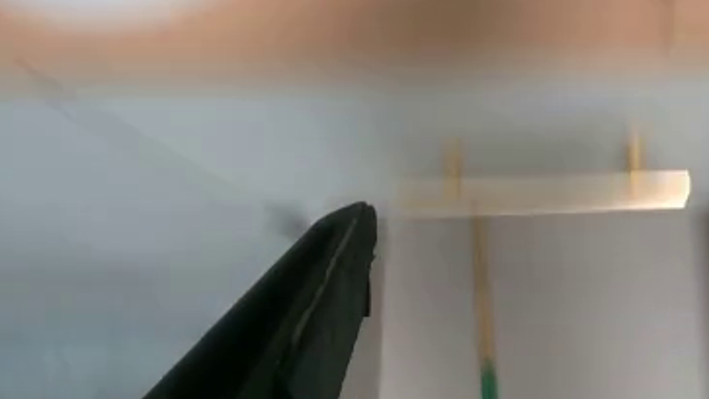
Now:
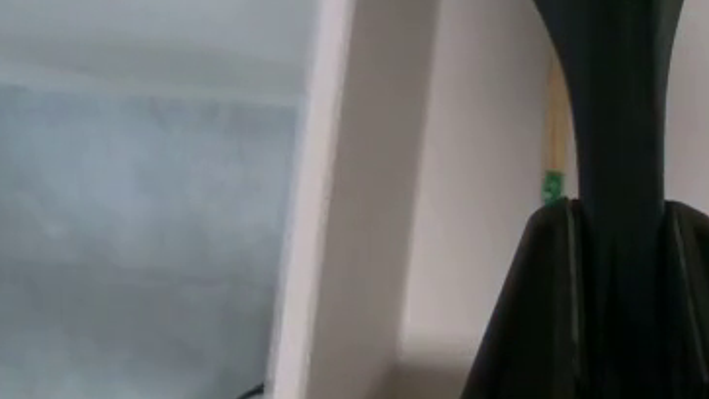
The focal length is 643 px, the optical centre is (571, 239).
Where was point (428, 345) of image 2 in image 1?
out of view
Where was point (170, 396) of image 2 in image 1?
out of view
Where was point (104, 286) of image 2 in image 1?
out of view
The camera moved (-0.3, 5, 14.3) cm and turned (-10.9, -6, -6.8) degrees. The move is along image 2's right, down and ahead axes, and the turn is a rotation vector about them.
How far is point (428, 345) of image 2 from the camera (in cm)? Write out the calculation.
Same point in image 1: out of view, so can't triangulate
Depth by eye ≈ 47.4 cm
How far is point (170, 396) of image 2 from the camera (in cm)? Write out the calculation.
Same point in image 1: out of view, so can't triangulate
Depth by eye ≈ 93.7 cm
